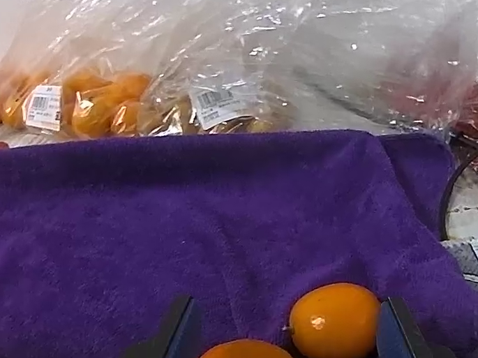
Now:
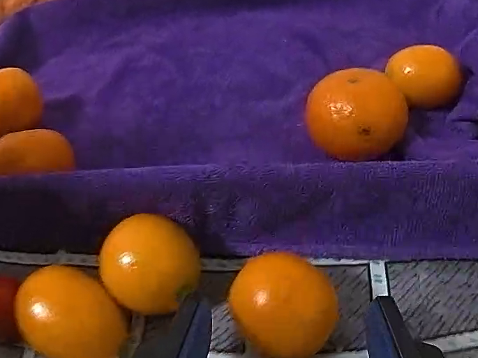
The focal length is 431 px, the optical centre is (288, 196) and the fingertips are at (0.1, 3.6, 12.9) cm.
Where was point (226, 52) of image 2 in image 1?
[115, 258]
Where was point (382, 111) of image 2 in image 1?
out of view
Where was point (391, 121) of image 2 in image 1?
out of view
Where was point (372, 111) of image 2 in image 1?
out of view
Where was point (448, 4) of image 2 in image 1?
[379, 195]
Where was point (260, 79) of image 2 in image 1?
[147, 307]
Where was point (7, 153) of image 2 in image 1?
out of view
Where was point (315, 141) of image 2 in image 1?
out of view
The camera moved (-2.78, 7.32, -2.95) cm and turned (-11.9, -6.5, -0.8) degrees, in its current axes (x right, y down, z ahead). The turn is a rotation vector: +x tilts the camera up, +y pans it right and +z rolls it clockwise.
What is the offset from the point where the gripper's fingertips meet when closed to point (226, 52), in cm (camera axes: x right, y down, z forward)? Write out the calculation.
Same point in image 1: (115, 258)
Lens distortion: too large to triangulate
Depth by eye ≈ 24.8 cm
Right of the camera ≈ -3.8 cm
Down from the camera ≈ -8.7 cm
From the fingertips = (right, down, depth) − fingertips = (-3.8, -8.7, 24.8) − (0.1, 3.6, 12.9) = (-3.9, -12.3, 11.9) cm
Between the fingers? no
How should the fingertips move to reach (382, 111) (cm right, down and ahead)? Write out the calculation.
Same point in image 1: out of view, so can't triangulate
Depth by eye ≈ 16.1 cm
Right of the camera ≈ 3.6 cm
Down from the camera ≈ -3.3 cm
From the fingertips = (right, down, depth) − fingertips = (3.6, -3.3, 16.1) − (0.1, 3.6, 12.9) = (3.5, -6.9, 3.2) cm
Between the fingers? no
